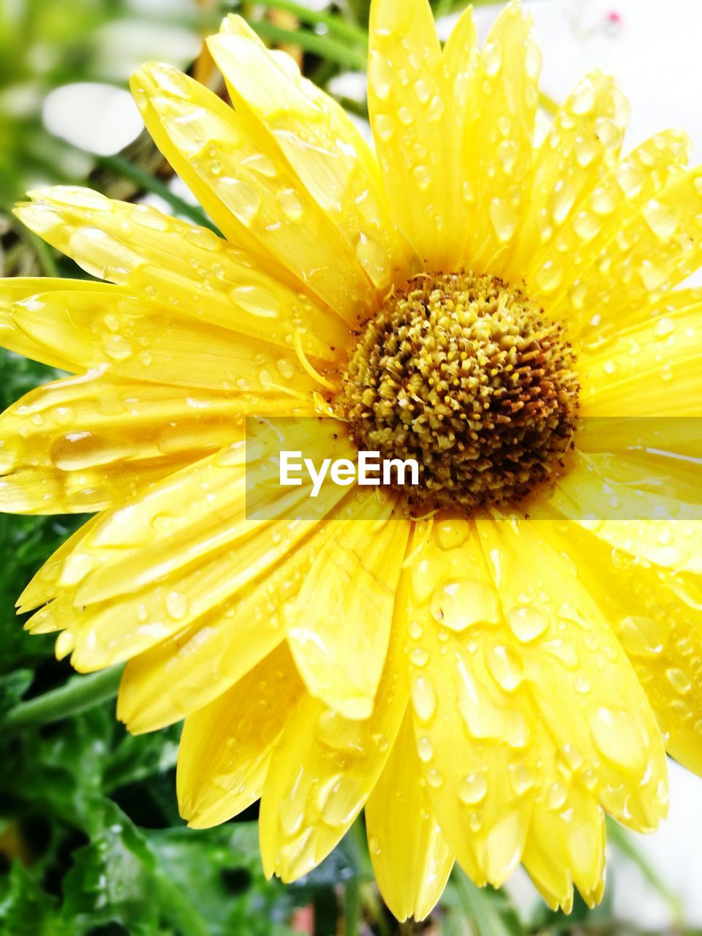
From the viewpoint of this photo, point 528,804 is 3.6 inches away.
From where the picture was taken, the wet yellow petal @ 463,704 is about 3.7 inches away.
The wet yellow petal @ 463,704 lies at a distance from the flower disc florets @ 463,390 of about 1.1 inches.
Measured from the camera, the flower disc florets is 4.2 inches away.
